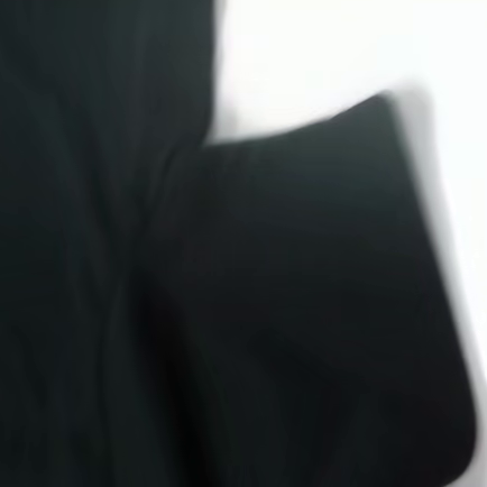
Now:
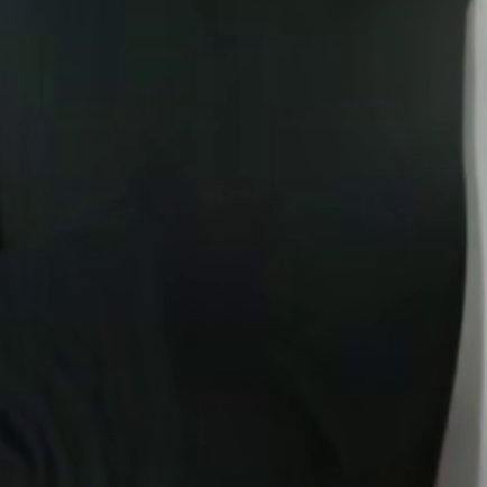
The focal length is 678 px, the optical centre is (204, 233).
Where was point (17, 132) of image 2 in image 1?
out of view
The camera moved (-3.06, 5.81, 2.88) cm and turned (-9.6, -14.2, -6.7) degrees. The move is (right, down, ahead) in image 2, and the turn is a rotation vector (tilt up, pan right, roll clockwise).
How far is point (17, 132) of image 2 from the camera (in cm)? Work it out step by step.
Match in image 1: out of view, so can't triangulate
Depth ≈ 41.2 cm
